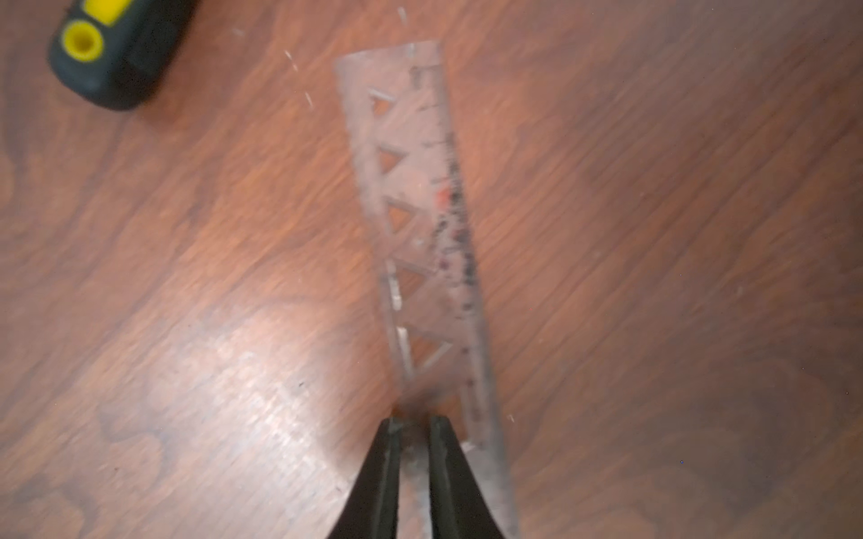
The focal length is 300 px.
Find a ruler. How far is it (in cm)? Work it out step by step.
Pixel: (393, 85)
Endpoints: (382, 305), (478, 288)
Apparent size = √((478 - 382)² + (305 - 288)²) = 97 px
Physical size ≈ 2.9 cm
Distance from the camera = focal length · physical size / apparent size = 300 · 2.9 / 97 = 9.0 cm
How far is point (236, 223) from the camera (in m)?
0.085
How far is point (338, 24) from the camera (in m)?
0.082
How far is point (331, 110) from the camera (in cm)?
8.4
